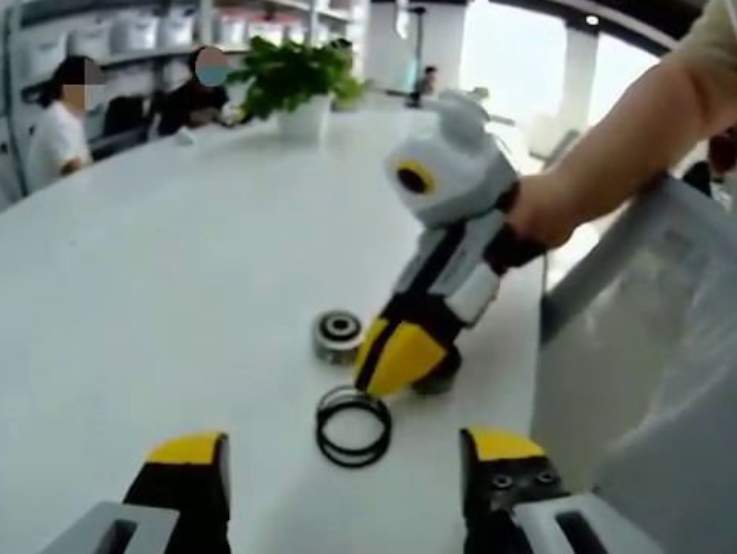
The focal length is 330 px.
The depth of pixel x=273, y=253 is 34.7 centimeters.
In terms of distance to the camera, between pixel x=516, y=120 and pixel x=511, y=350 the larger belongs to pixel x=516, y=120.
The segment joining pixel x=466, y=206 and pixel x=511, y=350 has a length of 13.2 centimeters.
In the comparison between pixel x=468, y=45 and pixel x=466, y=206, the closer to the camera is pixel x=466, y=206.
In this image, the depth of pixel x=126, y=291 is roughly 27.0 centimeters.
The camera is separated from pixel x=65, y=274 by 27.9 centimeters.
